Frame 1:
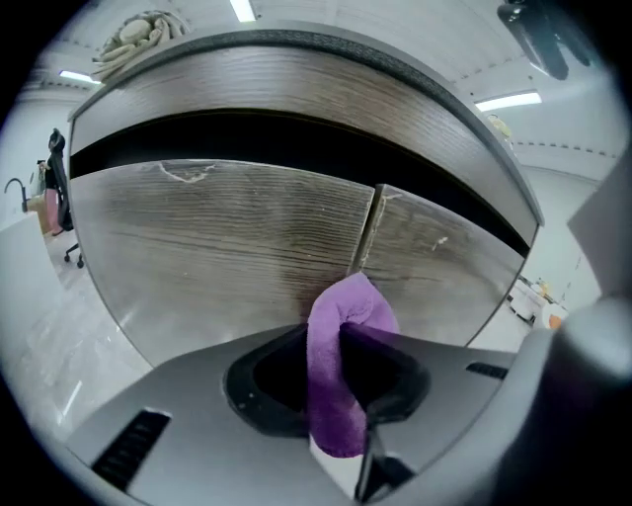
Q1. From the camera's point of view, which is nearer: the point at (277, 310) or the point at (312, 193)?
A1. point at (312, 193)

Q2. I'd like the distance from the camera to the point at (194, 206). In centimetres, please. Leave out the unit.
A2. 8.0

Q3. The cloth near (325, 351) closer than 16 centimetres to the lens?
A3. Yes

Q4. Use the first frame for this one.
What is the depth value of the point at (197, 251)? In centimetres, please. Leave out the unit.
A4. 9.3

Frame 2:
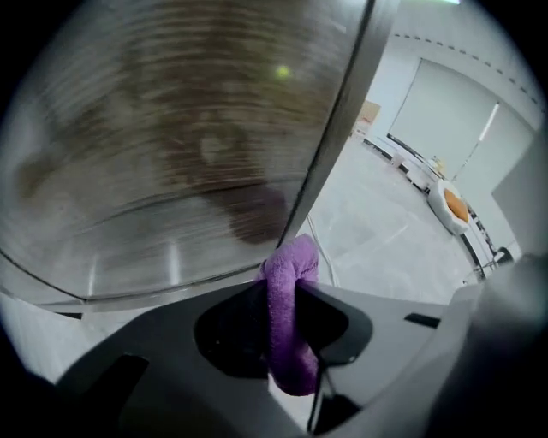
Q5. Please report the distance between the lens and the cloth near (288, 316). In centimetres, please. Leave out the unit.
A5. 8.3

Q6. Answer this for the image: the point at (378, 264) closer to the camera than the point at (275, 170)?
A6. No

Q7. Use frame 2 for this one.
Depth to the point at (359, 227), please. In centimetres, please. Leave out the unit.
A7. 58.9

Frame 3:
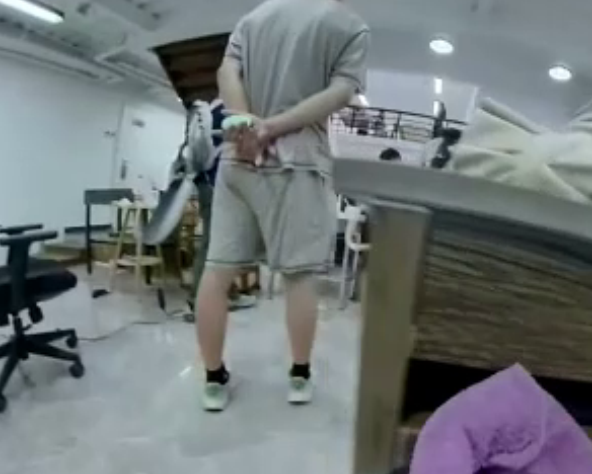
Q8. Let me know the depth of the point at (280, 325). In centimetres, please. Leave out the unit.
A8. 211.4

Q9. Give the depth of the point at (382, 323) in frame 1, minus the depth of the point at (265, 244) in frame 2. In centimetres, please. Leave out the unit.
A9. -3.8

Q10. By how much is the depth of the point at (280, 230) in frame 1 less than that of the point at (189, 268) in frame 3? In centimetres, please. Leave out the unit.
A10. 310.0

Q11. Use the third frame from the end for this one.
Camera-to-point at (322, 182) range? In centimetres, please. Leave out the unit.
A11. 8.3

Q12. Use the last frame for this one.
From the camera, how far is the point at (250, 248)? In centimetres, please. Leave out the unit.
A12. 121.4

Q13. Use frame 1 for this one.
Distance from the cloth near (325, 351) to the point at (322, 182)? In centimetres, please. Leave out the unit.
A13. 10.7

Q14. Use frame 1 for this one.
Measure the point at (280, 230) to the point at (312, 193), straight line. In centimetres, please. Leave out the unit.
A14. 3.1

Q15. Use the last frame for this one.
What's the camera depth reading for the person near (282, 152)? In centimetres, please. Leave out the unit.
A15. 107.8

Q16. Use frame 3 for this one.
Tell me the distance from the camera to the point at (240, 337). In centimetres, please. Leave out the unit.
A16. 189.3

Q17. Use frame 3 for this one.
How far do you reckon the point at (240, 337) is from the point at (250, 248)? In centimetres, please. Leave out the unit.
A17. 89.1

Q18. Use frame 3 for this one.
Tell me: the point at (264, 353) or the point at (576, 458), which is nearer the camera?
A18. point at (576, 458)

